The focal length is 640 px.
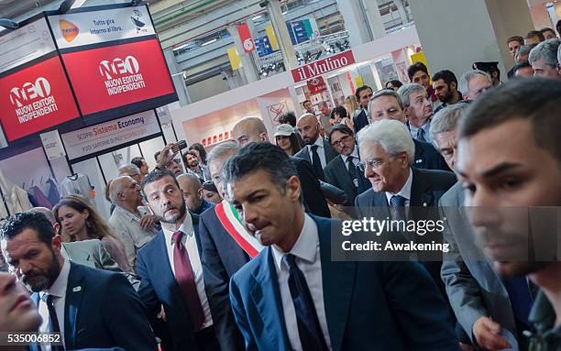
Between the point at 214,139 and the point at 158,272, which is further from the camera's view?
the point at 214,139

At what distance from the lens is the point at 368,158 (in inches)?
132

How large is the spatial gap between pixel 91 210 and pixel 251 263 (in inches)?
129

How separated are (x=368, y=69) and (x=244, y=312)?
1652 cm

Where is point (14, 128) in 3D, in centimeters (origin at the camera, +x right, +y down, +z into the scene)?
(-450, -79, 1089)

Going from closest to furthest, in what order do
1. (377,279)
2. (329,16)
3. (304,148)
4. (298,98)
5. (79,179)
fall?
(377,279) → (304,148) → (79,179) → (298,98) → (329,16)

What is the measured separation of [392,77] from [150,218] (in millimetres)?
12874

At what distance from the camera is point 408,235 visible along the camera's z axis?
2.09 meters

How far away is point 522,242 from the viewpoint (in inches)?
36.4

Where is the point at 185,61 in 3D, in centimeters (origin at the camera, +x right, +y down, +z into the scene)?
(-474, -568, 3219)

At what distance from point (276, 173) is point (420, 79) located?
18.1 feet

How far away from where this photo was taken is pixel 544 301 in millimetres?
893

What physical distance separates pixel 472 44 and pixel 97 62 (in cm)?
618

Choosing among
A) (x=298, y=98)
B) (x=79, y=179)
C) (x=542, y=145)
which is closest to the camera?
(x=542, y=145)

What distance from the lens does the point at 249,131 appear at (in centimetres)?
566

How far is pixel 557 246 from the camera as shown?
91 centimetres

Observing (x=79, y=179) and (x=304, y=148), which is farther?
(x=79, y=179)

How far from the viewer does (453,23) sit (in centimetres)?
726

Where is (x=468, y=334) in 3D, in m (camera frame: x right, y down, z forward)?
(0.68, 0.57, 2.31)

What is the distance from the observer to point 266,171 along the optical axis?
7.39ft

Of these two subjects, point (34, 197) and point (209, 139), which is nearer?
point (34, 197)

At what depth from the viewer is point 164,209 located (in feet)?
13.1

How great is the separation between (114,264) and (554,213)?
3.98 m
